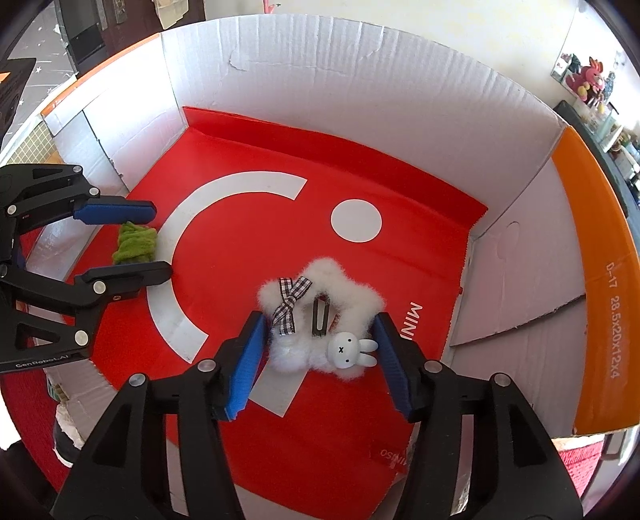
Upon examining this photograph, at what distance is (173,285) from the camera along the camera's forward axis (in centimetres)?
12.9

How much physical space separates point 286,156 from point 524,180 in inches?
6.37

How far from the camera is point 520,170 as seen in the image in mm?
96

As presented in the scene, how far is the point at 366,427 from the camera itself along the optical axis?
98 mm

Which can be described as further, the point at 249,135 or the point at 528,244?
the point at 249,135

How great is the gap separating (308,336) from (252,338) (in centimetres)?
2.5

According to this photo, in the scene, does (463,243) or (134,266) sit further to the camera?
(463,243)

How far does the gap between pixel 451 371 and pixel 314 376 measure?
0.215ft

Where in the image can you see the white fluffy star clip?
(320, 316)

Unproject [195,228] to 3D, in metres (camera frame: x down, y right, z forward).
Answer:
(-0.017, -0.080, 0.147)

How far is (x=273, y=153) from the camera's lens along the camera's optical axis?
0.175 m

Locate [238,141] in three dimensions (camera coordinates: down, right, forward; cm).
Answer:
(-9.2, -6.5, 18.0)

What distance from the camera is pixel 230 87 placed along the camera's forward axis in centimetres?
14.1

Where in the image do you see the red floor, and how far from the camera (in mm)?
(360,168), 158 mm

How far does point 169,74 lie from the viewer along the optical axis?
13.8 centimetres

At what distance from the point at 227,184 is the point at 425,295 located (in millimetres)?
150

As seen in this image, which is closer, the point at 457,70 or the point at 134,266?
the point at 457,70

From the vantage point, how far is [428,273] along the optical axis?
0.451 feet

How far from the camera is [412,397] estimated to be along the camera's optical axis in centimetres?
6.5
